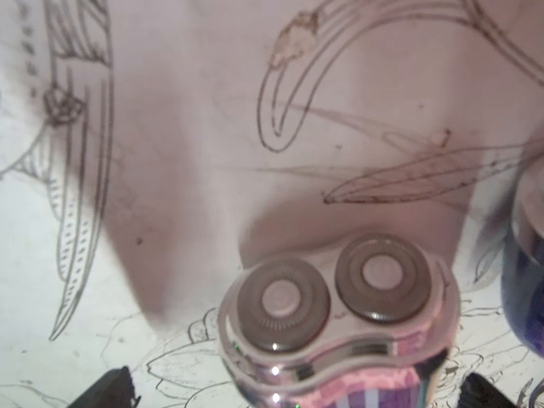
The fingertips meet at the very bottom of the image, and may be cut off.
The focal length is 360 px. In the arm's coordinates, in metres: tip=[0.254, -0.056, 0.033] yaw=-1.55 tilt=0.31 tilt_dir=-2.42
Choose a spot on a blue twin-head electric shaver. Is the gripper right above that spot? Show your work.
Blue twin-head electric shaver: at (333, 346)
Where the gripper would land: (297, 392)
Offset right in the image ~ 0.008 m
Offset up in the image ~ 0.027 m
Image right, in the arm's axes = (cos(yaw), sin(yaw)) = (cos(-1.55), sin(-1.55)) = (0.021, -1.000)
Image up, in the arm's axes = (-sin(yaw), cos(yaw)) = (1.000, 0.021)
Move = offset right * image right + offset up * image up = 0.008 * (0.021, -1.000) + 0.027 * (1.000, 0.021) = (0.027, -0.007) m
New position = tip + move = (0.254, -0.056) + (0.027, -0.007) = (0.281, -0.063) m
Distance to move = sqrt(0.027**2 + (-0.007)**2) = 0.028 m
Lined up (within 0.02 m)? 0.028 >= 0.02, so no
